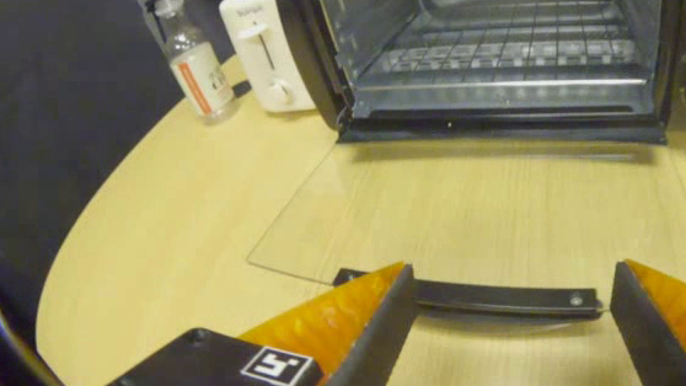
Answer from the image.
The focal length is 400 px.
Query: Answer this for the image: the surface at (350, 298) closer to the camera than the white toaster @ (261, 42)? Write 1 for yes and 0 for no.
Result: 1
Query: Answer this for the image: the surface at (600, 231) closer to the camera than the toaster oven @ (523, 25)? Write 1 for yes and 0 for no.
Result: 1
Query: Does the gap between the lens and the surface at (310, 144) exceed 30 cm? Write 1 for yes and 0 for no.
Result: 1
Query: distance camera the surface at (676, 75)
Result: Roughly 17.4 cm from the viewpoint.
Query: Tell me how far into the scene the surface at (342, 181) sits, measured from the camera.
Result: Depth: 33.6 cm.
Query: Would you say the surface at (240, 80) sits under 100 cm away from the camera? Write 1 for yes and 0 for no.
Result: 1
